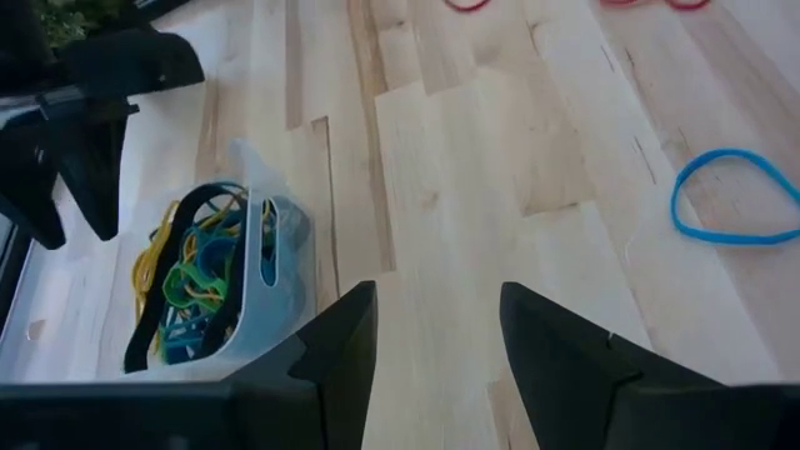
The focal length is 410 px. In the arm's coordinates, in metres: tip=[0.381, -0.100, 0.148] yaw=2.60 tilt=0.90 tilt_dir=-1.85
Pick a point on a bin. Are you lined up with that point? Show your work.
Bin: pixel (231, 281)
Going straight down, the gripper lands at: (500, 379)
Offset right in the image ≈ -0.148 m
Offset up in the image ≈ 0.054 m
Image right, in the arm's axes = (cos(yaw), sin(yaw)) = (cos(2.60), sin(2.60)) = (-0.857, 0.516)
Image up, in the arm's axes = (-sin(yaw), cos(yaw)) = (-0.516, -0.857)
Move = offset right * image right + offset up * image up = -0.148 * (-0.857, 0.516) + 0.054 * (-0.516, -0.857) = (0.099, -0.123) m
Target = tip + move = (0.381, -0.100) + (0.099, -0.123) = (0.480, -0.223) m
Distance to move = sqrt(0.099^2 + (-0.123)^2) = 0.158 m
Lined up (within 0.02 m)? 0.158 >= 0.02, so no
